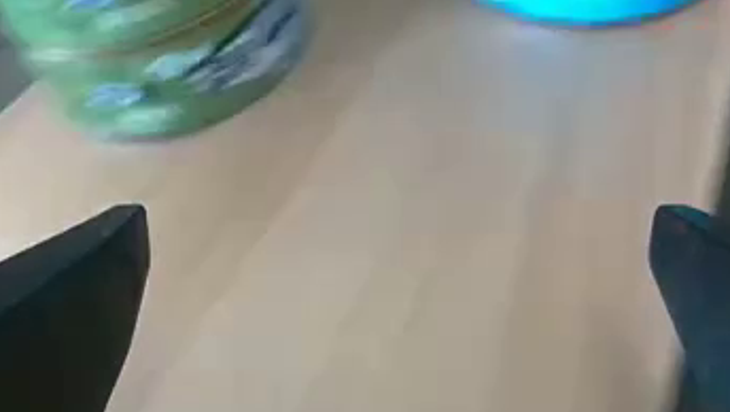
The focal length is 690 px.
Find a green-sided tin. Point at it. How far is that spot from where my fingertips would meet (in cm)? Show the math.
Where the fingertips would meet: at (405, 233), depth ~ 11.0 cm
Green-sided tin: at (153, 92), depth ~ 17.9 cm
Ahead = object depth - fingertip depth = 17.9 - 11.0 = 6.9 cm
Right of the fingertips ~ -5.9 cm
Down from the fingertips ~ -2.4 cm
Straight-line distance = sqrt(ahead**2 + right**2 + down**2) = sqrt(6.9**2 + (-5.9)**2 + (-2.4)**2) = 9.4 cm
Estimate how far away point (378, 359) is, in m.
0.130
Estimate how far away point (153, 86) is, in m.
0.178
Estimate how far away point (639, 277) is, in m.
0.132
